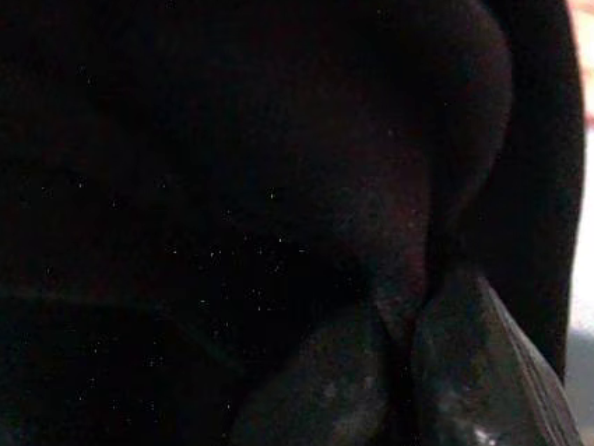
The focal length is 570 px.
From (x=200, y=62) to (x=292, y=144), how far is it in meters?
0.016

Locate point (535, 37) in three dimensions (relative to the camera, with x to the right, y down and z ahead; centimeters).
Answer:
(3.6, -2.8, 8.1)

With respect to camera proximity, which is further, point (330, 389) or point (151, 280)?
point (151, 280)

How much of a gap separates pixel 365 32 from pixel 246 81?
0.016 m

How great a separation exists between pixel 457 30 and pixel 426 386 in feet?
0.144

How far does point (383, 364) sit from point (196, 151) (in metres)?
0.039

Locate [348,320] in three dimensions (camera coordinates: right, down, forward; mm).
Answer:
(6, 12, 70)

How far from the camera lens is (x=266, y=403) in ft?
0.210

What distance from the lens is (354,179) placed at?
0.073 m

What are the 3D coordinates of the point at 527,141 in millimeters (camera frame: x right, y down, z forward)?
(38, -13, 90)

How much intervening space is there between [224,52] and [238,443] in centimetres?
4.7

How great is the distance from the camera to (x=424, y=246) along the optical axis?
7.5 centimetres

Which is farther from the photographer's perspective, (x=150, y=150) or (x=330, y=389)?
(x=150, y=150)

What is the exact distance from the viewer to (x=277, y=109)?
2.86 inches

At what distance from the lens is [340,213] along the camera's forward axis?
7.4cm

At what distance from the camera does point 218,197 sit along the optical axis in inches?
3.28

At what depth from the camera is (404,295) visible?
2.87 inches

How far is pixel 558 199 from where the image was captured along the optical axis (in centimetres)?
9.3

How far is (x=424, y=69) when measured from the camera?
7.3 centimetres
